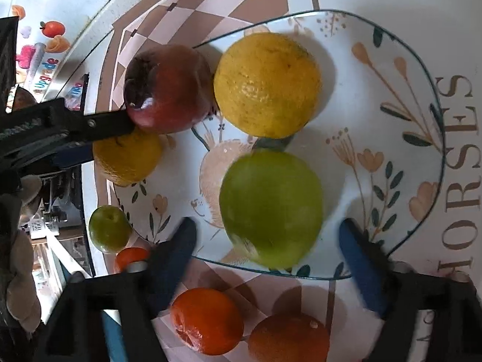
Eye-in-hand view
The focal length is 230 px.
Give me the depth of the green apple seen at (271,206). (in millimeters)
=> 98 millimeters
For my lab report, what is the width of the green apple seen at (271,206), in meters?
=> 0.054 meters
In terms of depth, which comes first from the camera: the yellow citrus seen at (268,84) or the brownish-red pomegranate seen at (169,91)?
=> The yellow citrus
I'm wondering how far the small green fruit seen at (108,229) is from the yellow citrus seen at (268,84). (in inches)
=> 9.0 inches
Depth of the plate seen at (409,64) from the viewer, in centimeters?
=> 9.5 centimeters
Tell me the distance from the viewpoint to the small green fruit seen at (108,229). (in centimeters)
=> 19.6 centimeters
